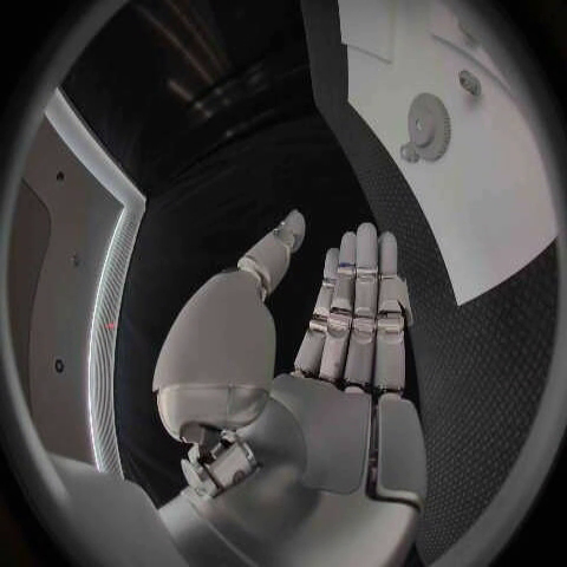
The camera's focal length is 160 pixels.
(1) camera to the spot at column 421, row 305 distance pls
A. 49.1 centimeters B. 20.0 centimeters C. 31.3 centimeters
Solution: B.
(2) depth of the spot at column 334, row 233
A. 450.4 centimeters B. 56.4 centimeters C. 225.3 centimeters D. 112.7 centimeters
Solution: B.
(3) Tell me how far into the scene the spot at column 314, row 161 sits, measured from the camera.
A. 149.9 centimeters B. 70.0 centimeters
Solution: B.
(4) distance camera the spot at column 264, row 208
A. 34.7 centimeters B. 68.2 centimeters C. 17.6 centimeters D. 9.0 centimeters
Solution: B.
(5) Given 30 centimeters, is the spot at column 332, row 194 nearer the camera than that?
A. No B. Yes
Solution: A.
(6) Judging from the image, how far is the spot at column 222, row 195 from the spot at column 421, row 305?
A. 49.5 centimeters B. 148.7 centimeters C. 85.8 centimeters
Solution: C.
